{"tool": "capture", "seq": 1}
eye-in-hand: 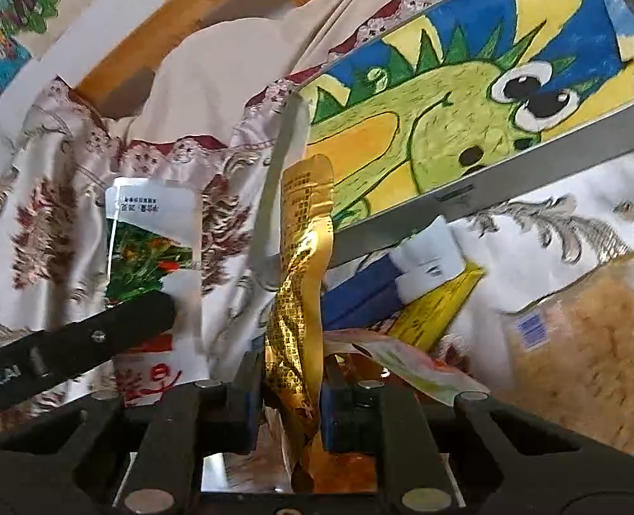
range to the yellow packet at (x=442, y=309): 247 mm
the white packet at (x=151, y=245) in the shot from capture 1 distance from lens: 193 mm
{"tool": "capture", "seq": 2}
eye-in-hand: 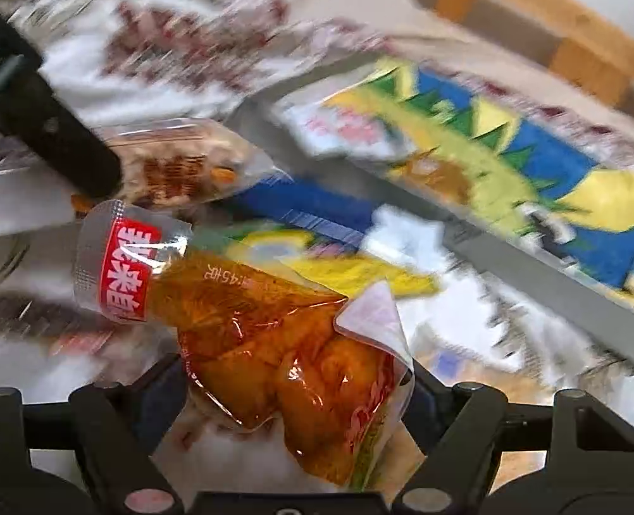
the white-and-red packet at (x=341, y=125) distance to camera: 316 mm
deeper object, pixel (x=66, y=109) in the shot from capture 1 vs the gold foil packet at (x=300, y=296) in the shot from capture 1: pixel (x=66, y=109) in the shot from capture 1
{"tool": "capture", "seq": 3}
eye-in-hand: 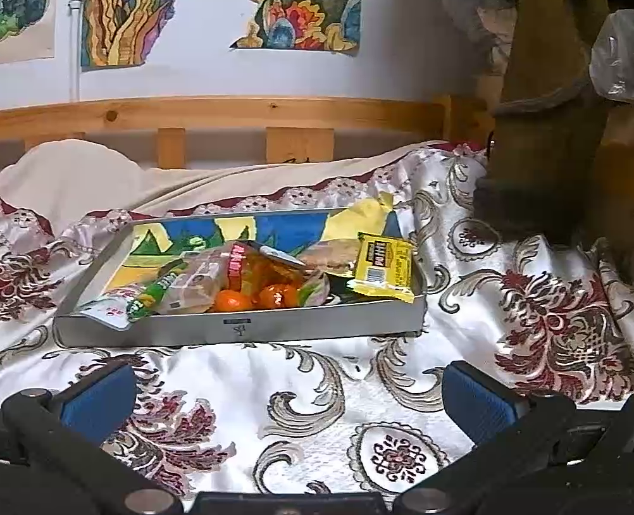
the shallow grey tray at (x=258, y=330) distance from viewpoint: 399 mm
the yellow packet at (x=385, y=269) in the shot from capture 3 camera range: 417 mm
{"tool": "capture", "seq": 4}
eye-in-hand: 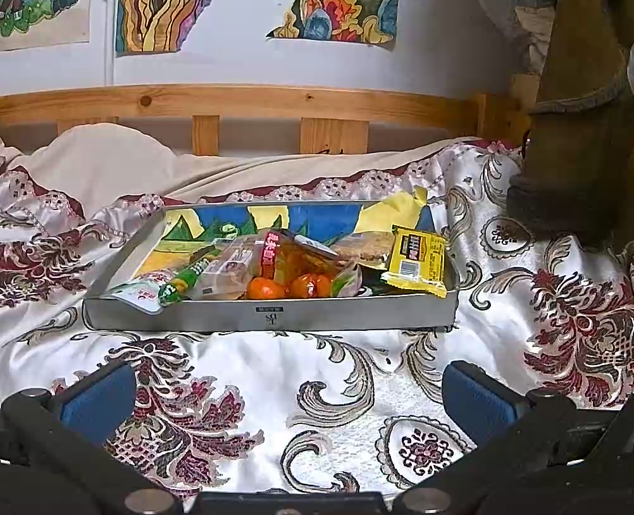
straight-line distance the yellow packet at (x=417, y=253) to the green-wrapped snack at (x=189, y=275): 208 mm
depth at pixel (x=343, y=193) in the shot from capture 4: 664 mm
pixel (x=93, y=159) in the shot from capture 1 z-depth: 629 mm
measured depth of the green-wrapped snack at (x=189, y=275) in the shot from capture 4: 418 mm
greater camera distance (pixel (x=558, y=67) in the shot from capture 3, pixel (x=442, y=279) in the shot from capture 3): pixel (x=442, y=279) in the shot from capture 3
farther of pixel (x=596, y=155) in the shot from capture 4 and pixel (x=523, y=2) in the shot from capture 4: pixel (x=523, y=2) in the shot from capture 4
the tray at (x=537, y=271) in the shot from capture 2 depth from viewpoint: 268 mm
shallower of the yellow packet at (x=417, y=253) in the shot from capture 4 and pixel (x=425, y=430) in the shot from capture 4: pixel (x=425, y=430) in the shot from capture 4
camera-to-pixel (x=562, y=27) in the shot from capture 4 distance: 414 mm
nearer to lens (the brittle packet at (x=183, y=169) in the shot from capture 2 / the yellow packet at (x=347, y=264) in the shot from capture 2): the brittle packet
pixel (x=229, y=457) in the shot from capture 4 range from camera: 288 mm
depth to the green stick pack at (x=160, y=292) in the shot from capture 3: 410 mm
